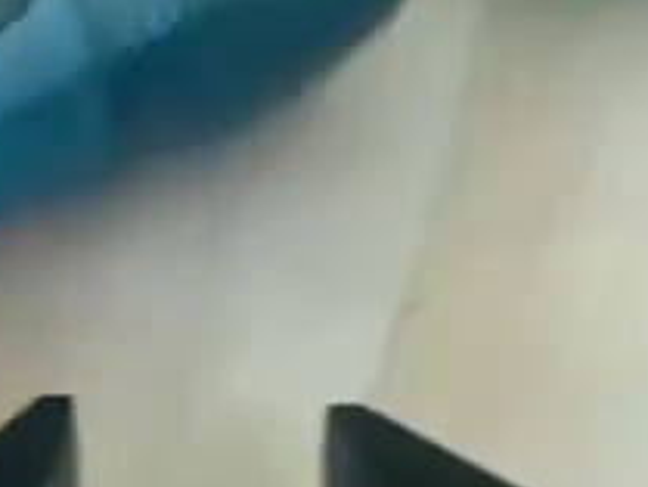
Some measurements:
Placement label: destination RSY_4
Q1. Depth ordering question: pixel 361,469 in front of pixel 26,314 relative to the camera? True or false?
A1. true

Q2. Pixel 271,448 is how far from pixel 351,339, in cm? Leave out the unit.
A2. 2.1

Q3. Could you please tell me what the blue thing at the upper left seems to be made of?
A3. It is too blurry to be certain, but it might be fabric or plastic.

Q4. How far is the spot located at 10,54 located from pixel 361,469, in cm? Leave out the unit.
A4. 6.1

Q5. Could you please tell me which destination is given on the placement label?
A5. RSY_4

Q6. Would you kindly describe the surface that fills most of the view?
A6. A plain, pale beige surface

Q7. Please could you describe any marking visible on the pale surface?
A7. A faint, darker line runs down it, to the right of the middle.

